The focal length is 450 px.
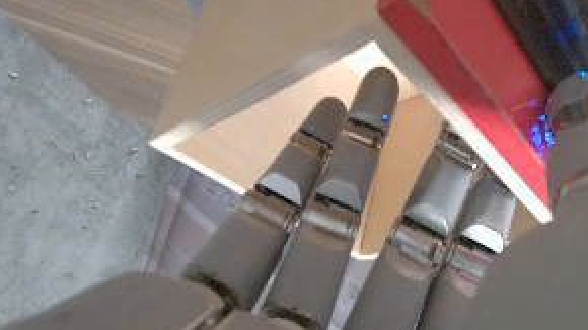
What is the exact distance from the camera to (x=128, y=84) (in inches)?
19.51

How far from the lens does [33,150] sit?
52.1 cm

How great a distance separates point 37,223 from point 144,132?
172 millimetres

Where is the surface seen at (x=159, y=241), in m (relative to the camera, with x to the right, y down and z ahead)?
(-0.153, 0.088, 0.572)

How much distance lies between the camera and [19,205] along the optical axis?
52.0 centimetres

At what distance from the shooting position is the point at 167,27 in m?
0.349

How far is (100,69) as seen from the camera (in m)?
0.492

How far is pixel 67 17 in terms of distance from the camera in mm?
411

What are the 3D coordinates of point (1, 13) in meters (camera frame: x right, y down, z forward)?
(-0.236, -0.111, 0.461)

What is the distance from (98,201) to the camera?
0.617 meters

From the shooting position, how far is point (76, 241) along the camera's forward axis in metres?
0.598

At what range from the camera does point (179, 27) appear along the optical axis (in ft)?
1.120

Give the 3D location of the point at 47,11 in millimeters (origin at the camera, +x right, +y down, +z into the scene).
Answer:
(-182, -105, 418)
